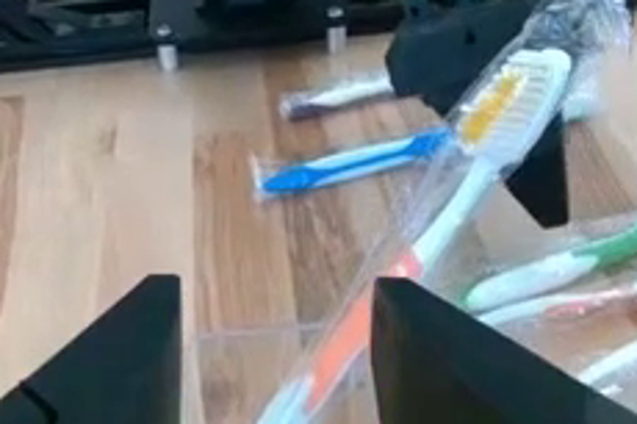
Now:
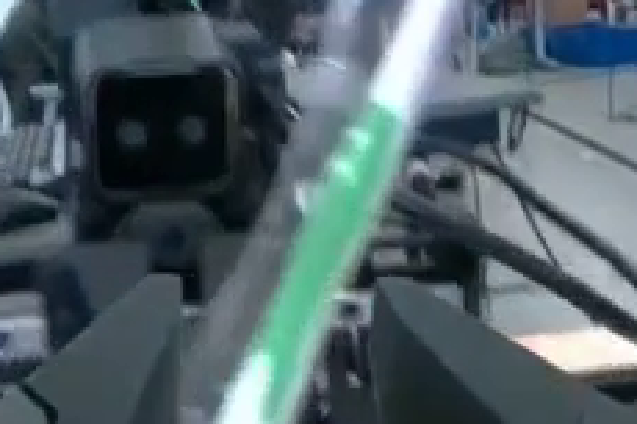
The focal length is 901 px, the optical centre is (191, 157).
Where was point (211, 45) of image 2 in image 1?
out of view
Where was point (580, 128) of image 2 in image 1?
out of view
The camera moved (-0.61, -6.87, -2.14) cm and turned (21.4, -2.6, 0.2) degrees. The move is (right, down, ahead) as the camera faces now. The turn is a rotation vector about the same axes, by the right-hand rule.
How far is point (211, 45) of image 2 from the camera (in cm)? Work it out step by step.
In image 1: out of view, so can't triangulate
Depth ≈ 25.7 cm
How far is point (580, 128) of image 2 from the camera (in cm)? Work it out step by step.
In image 1: out of view, so can't triangulate
Depth ≈ 460.0 cm
